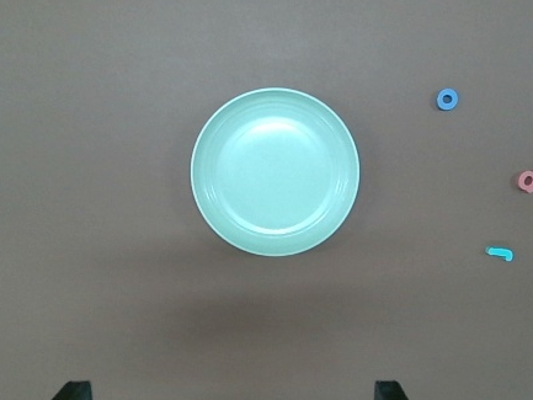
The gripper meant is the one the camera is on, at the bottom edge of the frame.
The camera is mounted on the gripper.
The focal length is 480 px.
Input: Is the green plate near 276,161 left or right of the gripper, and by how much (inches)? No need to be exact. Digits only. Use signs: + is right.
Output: +1
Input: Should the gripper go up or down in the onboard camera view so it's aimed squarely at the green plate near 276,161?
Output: up
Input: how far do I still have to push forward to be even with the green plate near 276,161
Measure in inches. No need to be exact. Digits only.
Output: 17
